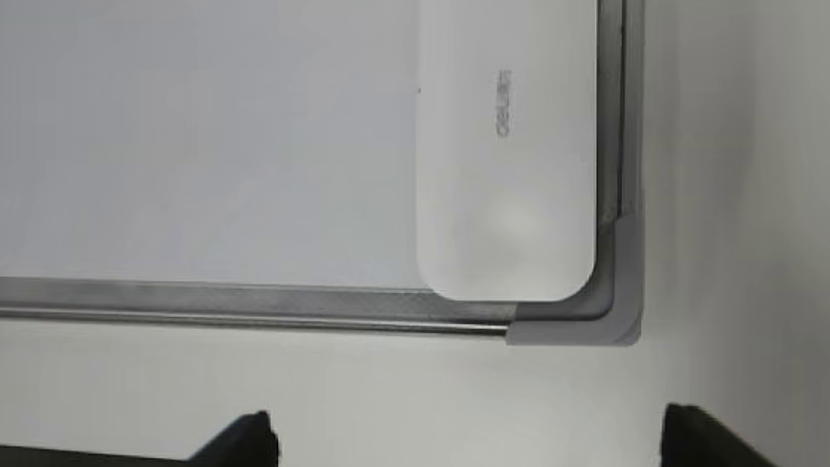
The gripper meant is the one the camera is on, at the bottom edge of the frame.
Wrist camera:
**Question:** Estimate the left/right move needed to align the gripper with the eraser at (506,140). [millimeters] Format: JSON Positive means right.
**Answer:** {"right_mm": 19}

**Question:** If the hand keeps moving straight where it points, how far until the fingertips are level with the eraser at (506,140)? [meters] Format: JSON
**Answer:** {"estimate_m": 0.176}

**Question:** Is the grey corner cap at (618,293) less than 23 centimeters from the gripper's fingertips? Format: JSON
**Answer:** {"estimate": true}

